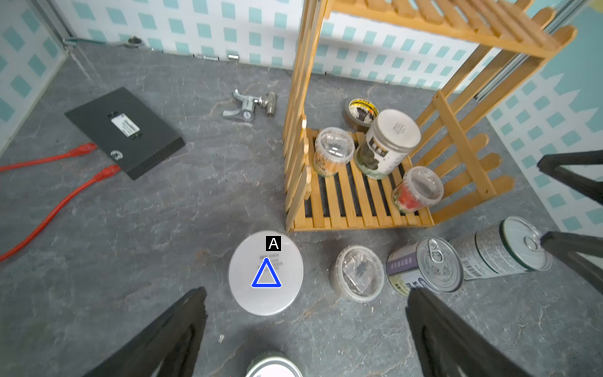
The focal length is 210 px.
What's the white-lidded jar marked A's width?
The estimated width of the white-lidded jar marked A is 0.082 metres.

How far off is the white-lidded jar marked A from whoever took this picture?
From the lens, the white-lidded jar marked A is about 0.231 metres away.

